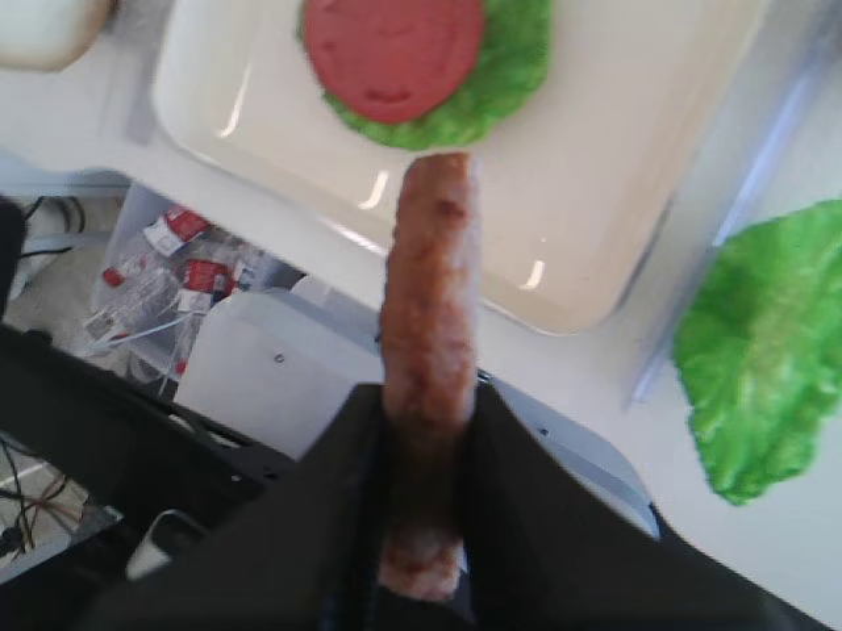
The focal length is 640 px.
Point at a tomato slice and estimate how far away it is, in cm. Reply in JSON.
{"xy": [392, 58], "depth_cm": 28.3}
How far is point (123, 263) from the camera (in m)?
1.15
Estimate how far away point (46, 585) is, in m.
0.41
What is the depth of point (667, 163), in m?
0.28
